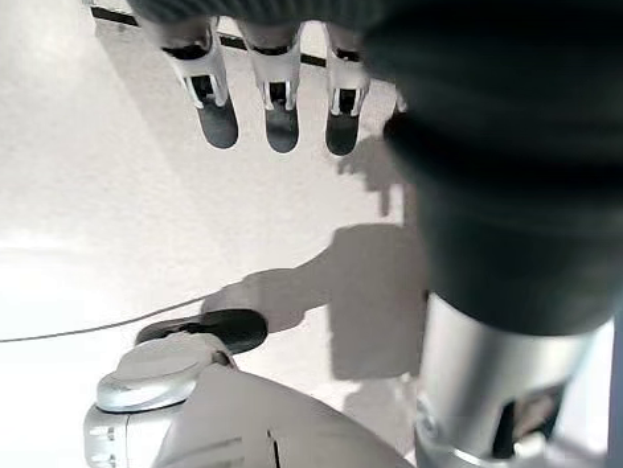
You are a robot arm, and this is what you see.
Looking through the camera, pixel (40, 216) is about 59.8 centimetres away.
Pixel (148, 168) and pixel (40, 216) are 18.5 centimetres apart.
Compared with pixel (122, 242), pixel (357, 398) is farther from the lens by 14.0 centimetres.
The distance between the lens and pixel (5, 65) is 66.8 centimetres.
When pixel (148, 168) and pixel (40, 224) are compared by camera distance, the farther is pixel (148, 168).
